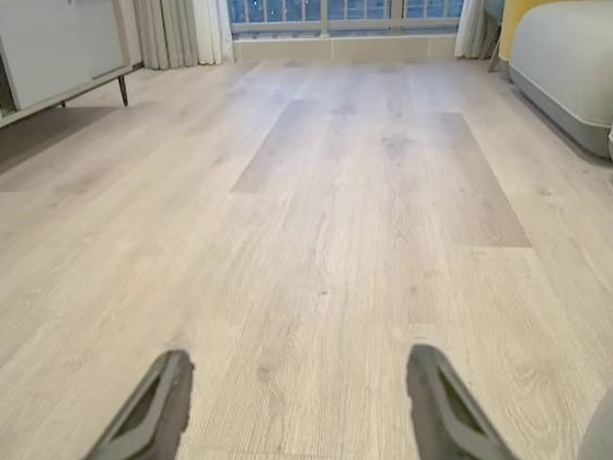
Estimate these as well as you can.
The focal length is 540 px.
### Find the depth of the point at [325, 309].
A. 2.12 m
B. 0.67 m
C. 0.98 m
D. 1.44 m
C.

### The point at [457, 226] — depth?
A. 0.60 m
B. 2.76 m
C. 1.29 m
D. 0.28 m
C.

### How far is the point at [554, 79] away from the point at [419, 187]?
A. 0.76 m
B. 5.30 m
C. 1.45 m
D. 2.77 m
A.

